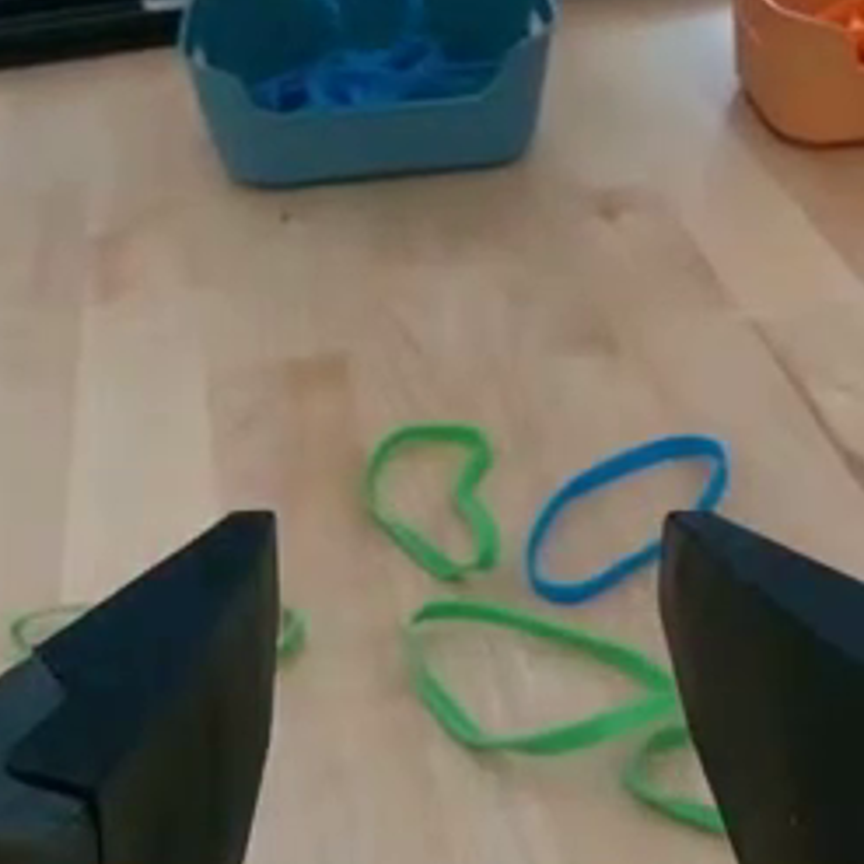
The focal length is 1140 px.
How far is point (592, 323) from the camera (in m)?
0.399
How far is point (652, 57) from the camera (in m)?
0.552
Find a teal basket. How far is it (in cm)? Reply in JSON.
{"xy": [253, 26], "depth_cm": 52.5}
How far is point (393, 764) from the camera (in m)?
0.274
